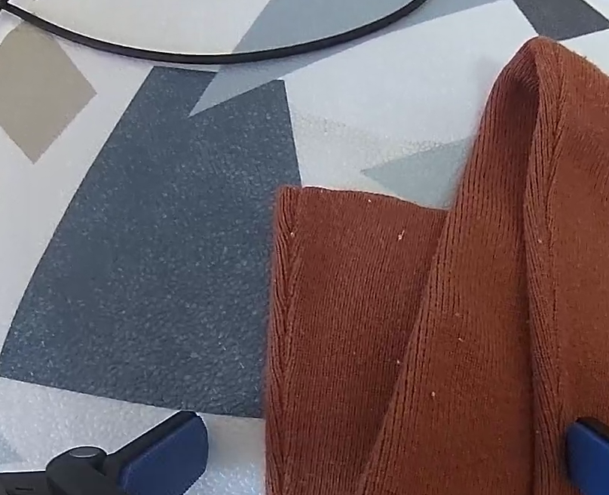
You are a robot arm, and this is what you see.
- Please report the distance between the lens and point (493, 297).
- 15.7 cm
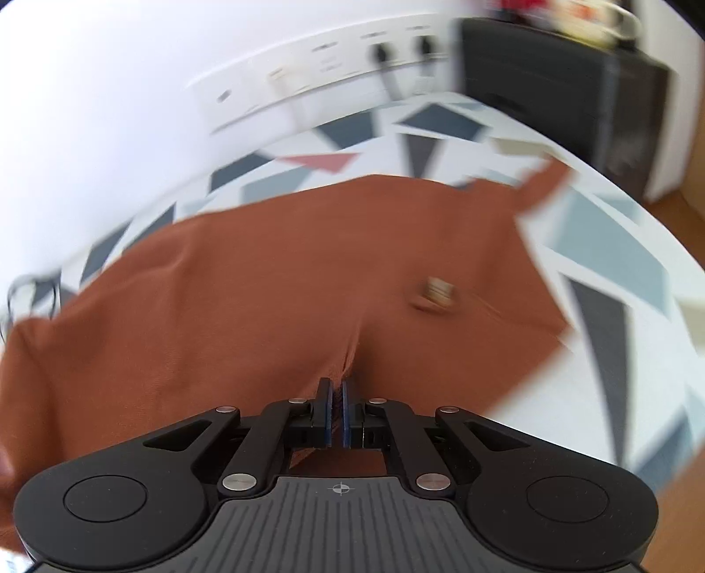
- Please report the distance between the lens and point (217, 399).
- 20.6 cm
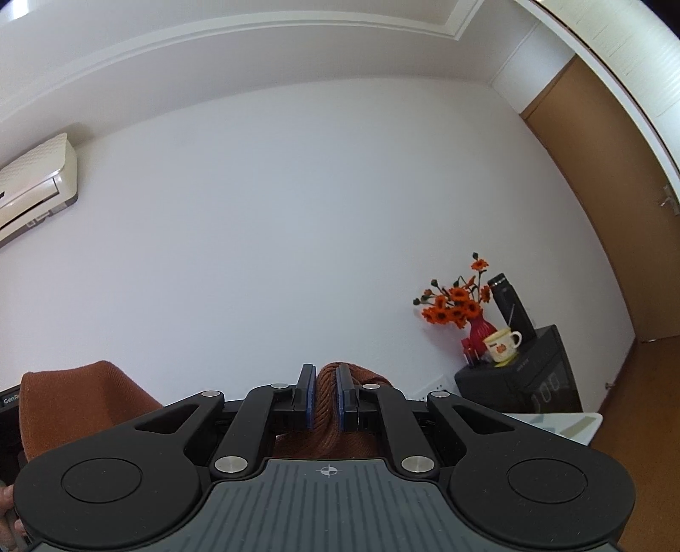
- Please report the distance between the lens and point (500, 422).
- 6.8 cm
